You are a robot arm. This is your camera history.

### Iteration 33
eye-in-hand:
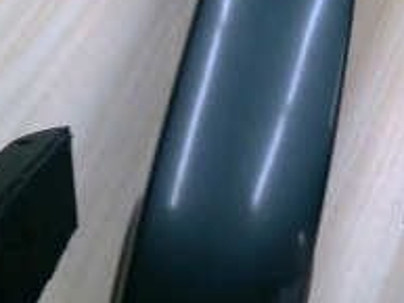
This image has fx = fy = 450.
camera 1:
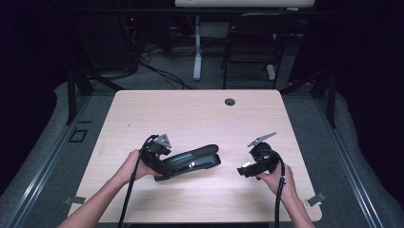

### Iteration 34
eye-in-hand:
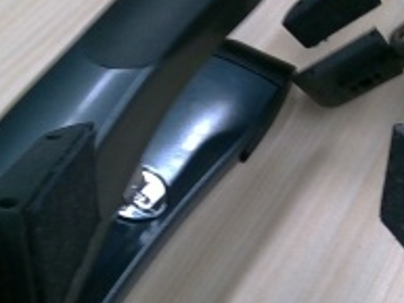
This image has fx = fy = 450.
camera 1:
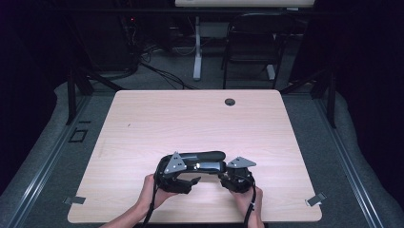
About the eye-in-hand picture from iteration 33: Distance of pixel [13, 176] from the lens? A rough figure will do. ~0.08 meters
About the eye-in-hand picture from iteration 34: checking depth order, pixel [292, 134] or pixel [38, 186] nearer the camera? pixel [38, 186]
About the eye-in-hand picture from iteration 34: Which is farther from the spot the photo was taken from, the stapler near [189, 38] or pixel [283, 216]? pixel [283, 216]
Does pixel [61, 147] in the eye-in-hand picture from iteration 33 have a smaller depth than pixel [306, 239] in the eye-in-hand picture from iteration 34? yes
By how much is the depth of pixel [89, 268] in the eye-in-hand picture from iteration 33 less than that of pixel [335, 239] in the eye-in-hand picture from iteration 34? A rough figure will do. 0.03 meters
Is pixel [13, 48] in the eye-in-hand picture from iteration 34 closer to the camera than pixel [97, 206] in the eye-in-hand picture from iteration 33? no
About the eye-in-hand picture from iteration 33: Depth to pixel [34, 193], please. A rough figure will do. ~0.08 meters
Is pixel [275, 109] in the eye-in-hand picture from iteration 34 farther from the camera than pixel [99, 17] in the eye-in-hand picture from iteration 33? yes
